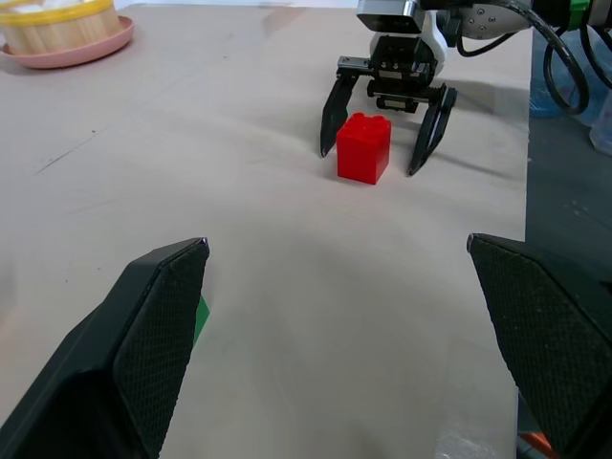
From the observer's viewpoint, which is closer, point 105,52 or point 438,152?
point 438,152

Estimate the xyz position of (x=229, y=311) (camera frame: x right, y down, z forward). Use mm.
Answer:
(-44, 46, 210)

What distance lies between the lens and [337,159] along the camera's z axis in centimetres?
28.1

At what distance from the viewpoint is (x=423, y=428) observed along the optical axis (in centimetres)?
15.9

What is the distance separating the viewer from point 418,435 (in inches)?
6.20

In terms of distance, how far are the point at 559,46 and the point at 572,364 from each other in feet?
0.93

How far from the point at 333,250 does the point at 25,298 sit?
19.4cm

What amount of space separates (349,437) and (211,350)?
0.262 ft

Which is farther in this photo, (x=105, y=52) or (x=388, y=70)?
(x=105, y=52)

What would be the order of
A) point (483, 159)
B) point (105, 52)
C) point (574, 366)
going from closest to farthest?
point (574, 366)
point (483, 159)
point (105, 52)

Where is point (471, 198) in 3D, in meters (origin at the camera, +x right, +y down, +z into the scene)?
(0.114, -0.020, 0.261)

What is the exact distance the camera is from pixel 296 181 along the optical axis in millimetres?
293

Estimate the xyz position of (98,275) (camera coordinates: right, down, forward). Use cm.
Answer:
(-13.4, 3.1, 23.9)

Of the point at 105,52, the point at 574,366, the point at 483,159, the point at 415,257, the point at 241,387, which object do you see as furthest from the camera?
the point at 105,52

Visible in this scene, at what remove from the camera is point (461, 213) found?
25.1 cm

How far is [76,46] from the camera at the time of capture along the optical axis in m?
0.52

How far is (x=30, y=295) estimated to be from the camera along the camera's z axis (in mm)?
232

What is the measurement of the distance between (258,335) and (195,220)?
0.11 metres

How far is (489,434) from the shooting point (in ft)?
0.51

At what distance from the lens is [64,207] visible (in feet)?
0.97

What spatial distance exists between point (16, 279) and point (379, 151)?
25.8 cm

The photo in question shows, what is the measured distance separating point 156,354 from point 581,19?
1.194ft

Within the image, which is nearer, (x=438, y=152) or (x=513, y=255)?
(x=513, y=255)
